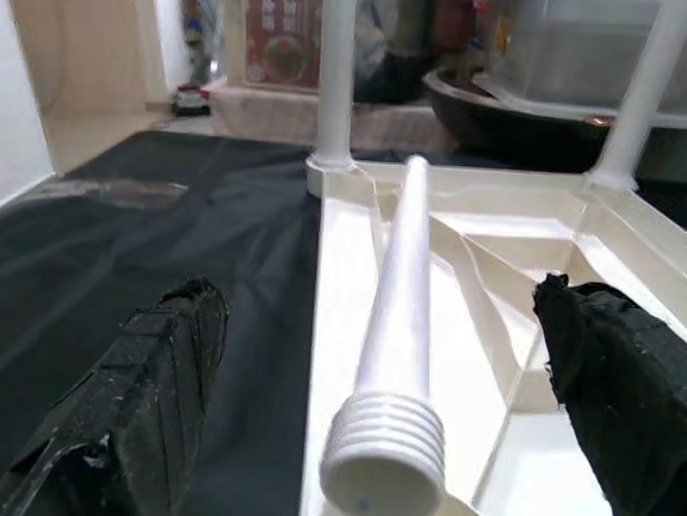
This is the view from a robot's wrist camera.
| front-most of point (197, 295), point (335, 133) | Point (197, 295). |
| point (329, 28) depth value | 49 cm. |
| foreground pick, point (210, 299) vs point (240, 173) | Point (210, 299). |
| point (61, 343) depth from viewpoint | 33 cm. |
| point (532, 75) observed depth | 62 cm. |
